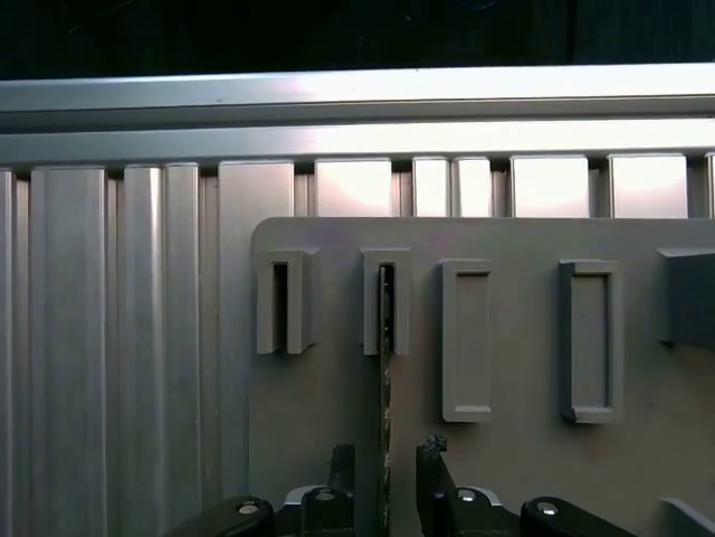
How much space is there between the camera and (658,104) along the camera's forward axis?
0.583ft

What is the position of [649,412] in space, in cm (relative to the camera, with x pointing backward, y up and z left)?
(-16.9, -5.3, -11.4)

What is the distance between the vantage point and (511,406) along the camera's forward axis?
0.560ft

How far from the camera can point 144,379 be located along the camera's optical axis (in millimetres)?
180

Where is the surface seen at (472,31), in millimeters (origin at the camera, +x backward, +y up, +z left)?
(-992, 548, -262)

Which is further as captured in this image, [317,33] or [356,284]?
[317,33]

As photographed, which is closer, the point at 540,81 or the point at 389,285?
the point at 389,285

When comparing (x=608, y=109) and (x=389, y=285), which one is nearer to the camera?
(x=389, y=285)

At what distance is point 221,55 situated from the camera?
99.2cm

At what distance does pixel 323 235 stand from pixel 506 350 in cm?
8.4

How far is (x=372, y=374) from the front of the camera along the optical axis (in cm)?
17.3

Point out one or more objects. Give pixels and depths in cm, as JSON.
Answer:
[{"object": "grey holder tray", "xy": [317, 414], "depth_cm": 17.3}]

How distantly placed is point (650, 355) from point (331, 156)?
5.82 inches

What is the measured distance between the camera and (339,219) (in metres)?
0.174

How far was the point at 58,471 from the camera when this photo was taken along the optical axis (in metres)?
0.180

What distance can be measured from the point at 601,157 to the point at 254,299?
0.152 m

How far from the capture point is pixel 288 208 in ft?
0.589

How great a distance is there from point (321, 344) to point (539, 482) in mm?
100
